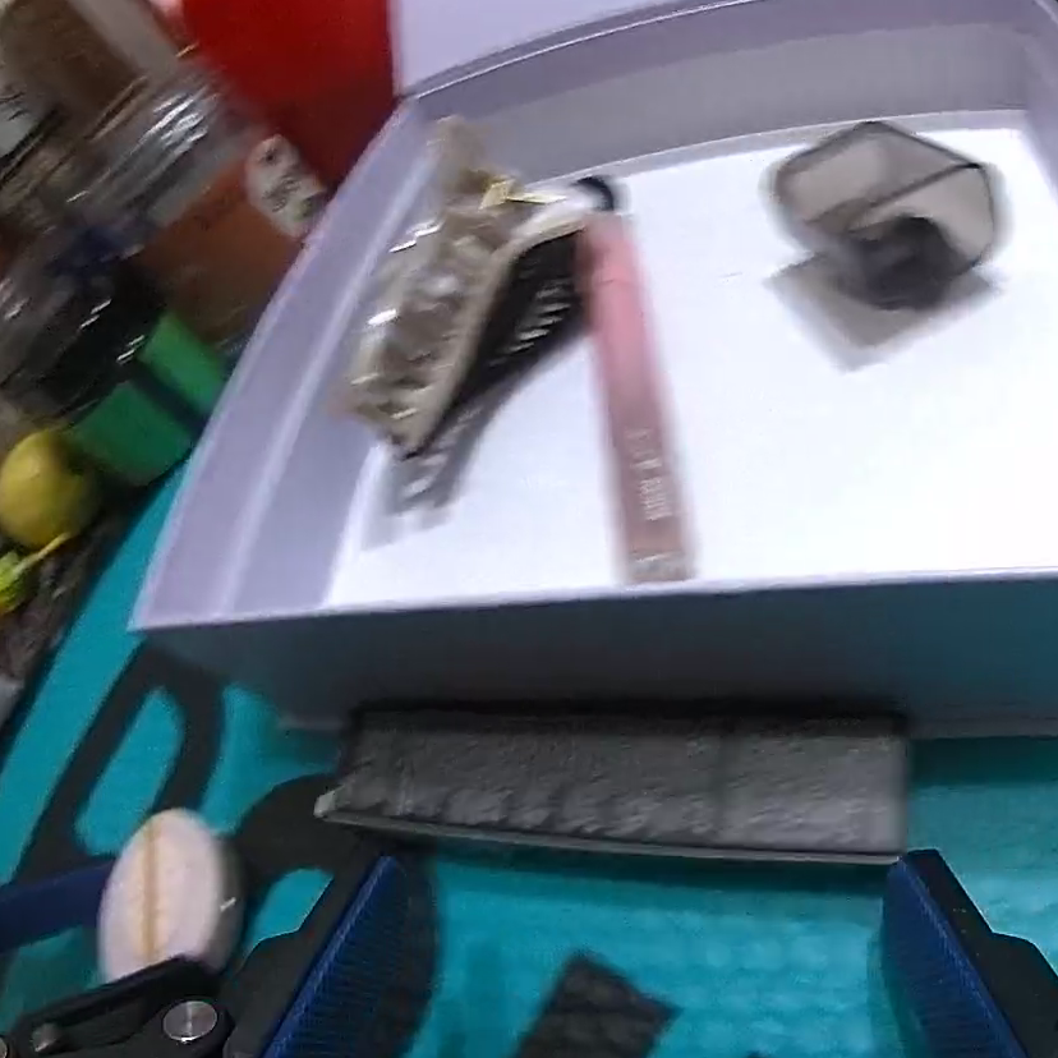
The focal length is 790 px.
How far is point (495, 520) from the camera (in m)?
0.20
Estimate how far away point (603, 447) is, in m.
0.19
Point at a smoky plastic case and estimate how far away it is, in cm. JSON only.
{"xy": [887, 221], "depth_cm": 15.6}
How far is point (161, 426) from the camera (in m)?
0.26
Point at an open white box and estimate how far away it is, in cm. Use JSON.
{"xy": [791, 643], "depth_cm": 11.3}
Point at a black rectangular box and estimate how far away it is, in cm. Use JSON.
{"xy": [625, 783], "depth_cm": 13.7}
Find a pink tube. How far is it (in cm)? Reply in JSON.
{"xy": [644, 413], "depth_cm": 17.8}
